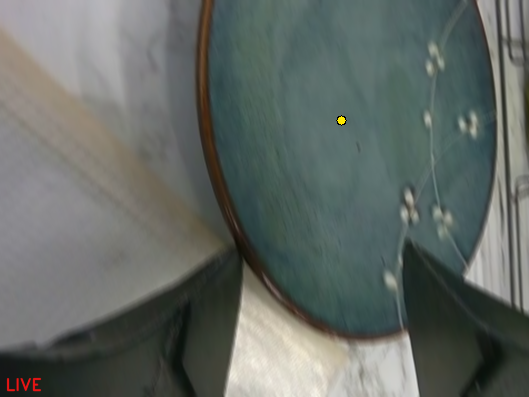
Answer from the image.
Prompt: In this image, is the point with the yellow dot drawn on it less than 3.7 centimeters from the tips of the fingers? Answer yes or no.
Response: No.

